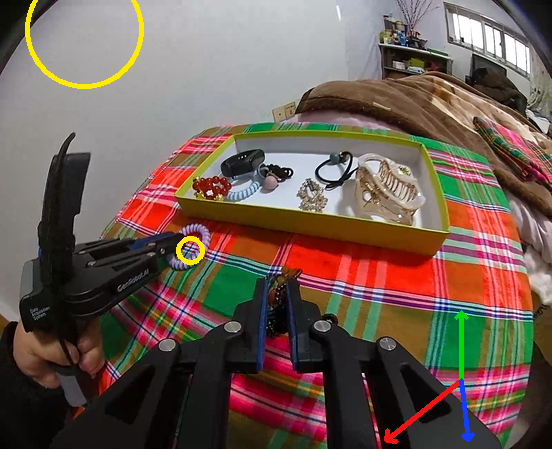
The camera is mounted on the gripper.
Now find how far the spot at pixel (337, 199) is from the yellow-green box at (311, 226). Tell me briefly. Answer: Estimated: 2.2 in.
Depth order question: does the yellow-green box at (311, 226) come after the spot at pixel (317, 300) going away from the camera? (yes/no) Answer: Yes
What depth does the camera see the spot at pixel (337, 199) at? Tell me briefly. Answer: Looks like 8.3 in.
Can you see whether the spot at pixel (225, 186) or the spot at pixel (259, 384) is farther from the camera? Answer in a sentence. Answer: The spot at pixel (225, 186) is further.
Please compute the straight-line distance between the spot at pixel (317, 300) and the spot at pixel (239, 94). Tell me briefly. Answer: roughly 41.0 in
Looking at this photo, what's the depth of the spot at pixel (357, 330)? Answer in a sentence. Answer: I'd say 5.0 in.
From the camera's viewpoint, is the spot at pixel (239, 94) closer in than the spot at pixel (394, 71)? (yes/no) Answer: Yes
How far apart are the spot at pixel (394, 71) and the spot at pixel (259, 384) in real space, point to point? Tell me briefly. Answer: ~97.2 in
